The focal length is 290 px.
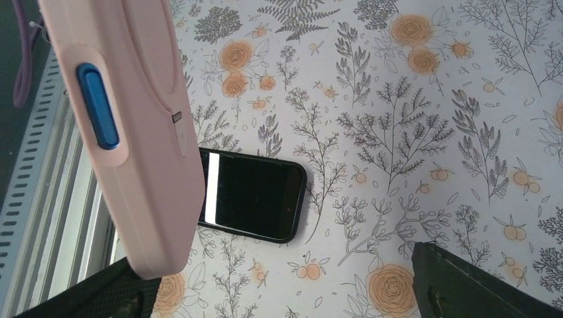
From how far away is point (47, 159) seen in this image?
33.6 centimetres

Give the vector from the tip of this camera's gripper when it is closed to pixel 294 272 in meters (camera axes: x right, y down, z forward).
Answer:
(0.008, 0.063, 0.153)

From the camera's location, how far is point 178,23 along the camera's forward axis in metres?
0.370

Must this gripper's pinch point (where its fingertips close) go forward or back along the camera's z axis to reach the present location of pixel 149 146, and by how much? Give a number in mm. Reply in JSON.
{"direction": "back", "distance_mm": 22}

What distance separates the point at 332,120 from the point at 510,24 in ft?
0.662

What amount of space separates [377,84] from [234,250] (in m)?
0.215

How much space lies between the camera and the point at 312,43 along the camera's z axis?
12.60 inches

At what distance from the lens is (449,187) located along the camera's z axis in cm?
24.5

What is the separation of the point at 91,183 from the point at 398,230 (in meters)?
0.323

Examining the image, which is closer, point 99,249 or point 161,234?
point 161,234

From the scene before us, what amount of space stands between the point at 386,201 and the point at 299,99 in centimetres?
13.5

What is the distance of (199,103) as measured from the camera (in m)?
0.324

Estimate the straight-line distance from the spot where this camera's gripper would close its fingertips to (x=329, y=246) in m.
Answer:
0.164

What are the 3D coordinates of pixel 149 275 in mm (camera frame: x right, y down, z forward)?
(-37, 32, 79)

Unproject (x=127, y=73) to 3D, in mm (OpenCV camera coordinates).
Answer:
(-36, -21, 66)

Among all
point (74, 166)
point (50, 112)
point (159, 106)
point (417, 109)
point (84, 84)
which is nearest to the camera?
point (84, 84)

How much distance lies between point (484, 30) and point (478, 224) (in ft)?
0.646

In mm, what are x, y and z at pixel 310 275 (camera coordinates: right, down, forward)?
(24, 98, 245)

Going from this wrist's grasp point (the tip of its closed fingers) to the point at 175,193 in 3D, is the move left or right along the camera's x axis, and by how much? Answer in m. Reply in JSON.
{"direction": "left", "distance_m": 0.035}

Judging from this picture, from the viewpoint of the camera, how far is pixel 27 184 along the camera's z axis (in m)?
0.330

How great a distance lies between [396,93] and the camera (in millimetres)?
282

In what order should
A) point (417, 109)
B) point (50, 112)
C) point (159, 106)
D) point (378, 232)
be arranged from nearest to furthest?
point (159, 106) < point (378, 232) < point (417, 109) < point (50, 112)

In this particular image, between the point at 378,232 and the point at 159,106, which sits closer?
the point at 159,106

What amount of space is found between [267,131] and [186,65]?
0.142 m

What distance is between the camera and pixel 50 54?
0.393 m

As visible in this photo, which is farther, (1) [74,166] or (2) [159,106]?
(1) [74,166]

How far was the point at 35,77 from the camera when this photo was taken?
0.385 m
